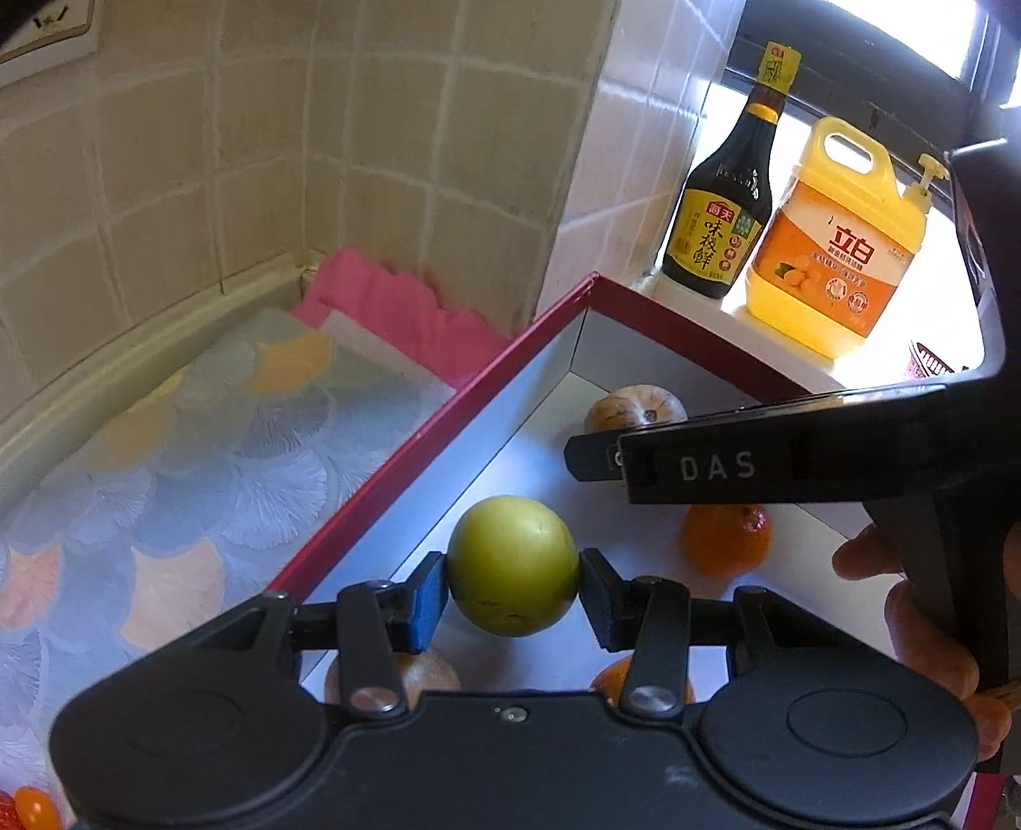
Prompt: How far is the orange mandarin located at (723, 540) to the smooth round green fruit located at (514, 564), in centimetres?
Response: 10.4

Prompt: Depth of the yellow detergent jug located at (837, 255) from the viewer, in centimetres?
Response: 33.1

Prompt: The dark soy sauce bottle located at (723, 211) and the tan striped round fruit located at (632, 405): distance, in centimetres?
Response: 29.6

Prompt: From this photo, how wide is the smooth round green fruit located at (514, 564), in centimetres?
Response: 3.8

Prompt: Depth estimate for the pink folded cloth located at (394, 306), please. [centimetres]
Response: 26.8

